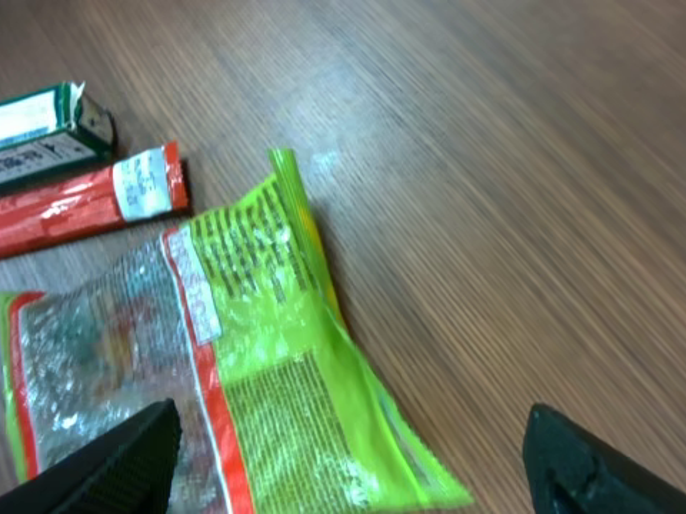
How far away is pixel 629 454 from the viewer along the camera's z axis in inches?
6.50

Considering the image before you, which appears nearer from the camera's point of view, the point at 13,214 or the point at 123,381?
the point at 123,381

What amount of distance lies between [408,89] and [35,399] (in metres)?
0.21

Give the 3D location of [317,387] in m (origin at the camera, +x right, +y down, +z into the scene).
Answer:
(-0.009, 0.048, 0.172)

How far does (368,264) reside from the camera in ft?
0.66

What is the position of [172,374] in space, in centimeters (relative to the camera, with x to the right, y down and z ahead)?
(-6.9, 4.7, 18.7)

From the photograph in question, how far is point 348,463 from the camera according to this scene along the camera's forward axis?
6.63 inches

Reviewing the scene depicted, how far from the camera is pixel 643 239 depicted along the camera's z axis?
0.18 metres

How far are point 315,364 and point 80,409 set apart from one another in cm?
10.1

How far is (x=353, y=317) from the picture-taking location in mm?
195

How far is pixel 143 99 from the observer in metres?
0.24

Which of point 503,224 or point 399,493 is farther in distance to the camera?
point 503,224

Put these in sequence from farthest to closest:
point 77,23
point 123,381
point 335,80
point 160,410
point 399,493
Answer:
point 77,23, point 335,80, point 123,381, point 399,493, point 160,410

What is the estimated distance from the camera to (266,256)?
0.602 ft

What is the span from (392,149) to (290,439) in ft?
0.43

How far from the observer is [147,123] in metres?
0.24

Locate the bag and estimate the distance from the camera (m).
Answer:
[242, 356], 0.178 m
